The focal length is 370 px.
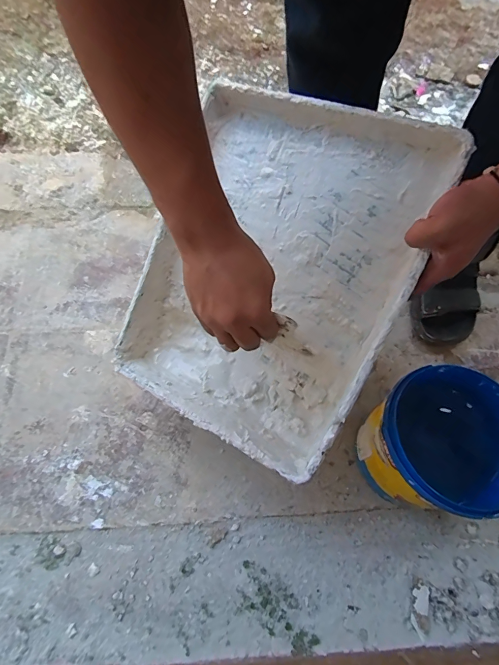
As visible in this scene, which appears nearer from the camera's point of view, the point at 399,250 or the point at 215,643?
the point at 399,250

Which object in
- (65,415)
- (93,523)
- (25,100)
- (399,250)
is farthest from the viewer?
(25,100)

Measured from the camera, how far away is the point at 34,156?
95.6 cm

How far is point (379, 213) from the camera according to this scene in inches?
14.68

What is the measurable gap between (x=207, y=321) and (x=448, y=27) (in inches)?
61.91

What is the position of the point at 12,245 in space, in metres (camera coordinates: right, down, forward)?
(-0.443, -0.163, 0.696)

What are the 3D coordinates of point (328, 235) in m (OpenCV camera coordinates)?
(0.083, -0.102, 0.394)

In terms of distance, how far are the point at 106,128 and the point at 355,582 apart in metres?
1.143

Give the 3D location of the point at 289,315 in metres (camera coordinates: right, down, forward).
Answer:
(0.045, -0.019, 0.413)

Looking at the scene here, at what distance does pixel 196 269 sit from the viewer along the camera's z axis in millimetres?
296

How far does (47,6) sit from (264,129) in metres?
1.305

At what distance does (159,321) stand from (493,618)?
575 mm

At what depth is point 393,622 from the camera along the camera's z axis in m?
0.476

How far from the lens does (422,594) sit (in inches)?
19.17

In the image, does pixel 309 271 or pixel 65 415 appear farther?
pixel 65 415

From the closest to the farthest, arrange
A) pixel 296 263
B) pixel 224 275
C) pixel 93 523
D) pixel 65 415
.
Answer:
pixel 224 275, pixel 296 263, pixel 93 523, pixel 65 415

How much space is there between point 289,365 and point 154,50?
1.018ft

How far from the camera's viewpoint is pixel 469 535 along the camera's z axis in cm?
51.9

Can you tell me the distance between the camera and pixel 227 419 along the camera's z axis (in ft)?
1.333

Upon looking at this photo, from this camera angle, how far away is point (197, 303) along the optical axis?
0.310 m

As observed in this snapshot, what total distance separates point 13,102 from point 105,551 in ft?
3.815

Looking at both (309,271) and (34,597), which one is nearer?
(309,271)

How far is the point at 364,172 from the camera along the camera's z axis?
0.380 meters
